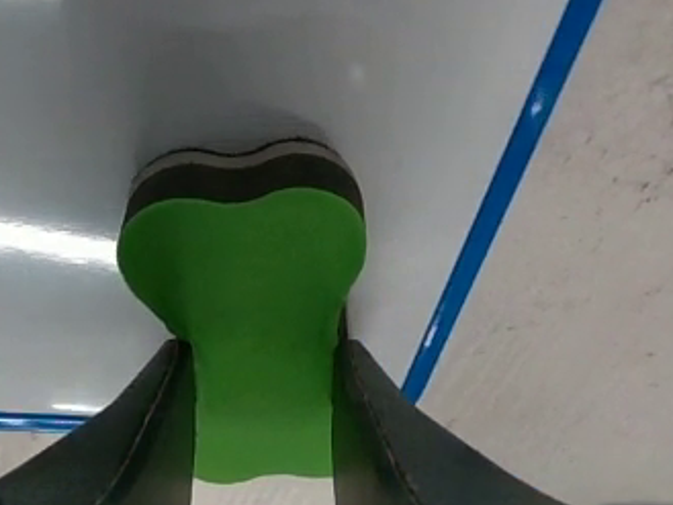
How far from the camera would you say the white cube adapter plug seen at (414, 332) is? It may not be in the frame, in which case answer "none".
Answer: none
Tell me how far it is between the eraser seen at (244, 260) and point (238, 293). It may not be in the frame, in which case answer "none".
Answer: My estimate is 0.007 m.
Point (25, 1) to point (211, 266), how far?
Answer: Somewhere around 0.051 m.
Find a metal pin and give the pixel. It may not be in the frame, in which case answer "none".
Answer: none
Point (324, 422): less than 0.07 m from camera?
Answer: no
